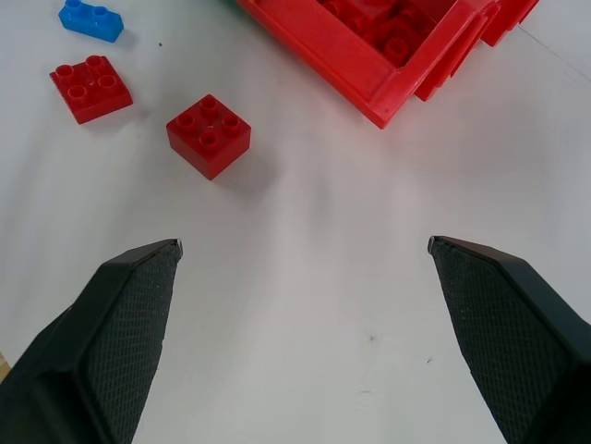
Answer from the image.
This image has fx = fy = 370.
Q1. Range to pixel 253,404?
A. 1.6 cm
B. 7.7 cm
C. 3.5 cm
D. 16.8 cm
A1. D.

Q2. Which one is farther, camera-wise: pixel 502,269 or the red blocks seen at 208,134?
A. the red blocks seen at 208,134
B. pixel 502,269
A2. A.

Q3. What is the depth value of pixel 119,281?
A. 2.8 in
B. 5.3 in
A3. A.

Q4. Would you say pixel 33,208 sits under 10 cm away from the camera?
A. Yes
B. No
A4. B.

